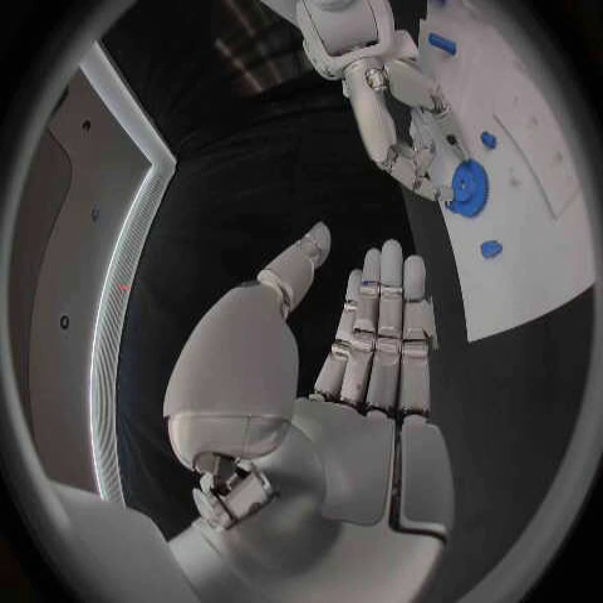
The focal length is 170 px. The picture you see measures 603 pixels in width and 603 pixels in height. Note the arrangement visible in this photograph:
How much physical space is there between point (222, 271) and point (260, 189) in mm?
442

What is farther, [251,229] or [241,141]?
[241,141]

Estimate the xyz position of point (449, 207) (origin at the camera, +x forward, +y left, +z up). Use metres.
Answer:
(0.188, -0.219, 0.115)

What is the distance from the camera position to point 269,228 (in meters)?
0.785

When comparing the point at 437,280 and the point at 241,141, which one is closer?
the point at 437,280

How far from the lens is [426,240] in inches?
12.27

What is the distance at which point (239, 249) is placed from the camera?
787 mm

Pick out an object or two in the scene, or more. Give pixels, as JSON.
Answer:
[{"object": "gear", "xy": [466, 187]}, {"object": "board", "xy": [542, 250]}]

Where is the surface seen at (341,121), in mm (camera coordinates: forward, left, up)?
(952, -262, 1050)

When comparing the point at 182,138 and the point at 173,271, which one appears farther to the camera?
the point at 182,138

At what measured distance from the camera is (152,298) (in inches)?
32.58

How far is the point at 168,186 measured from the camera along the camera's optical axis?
123.0 centimetres

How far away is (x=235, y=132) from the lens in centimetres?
117.0

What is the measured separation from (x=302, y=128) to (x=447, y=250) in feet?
4.047

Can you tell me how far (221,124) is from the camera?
3.695 ft

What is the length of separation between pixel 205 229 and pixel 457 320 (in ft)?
3.758

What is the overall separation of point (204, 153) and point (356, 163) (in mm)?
1407

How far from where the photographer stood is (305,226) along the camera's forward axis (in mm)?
739
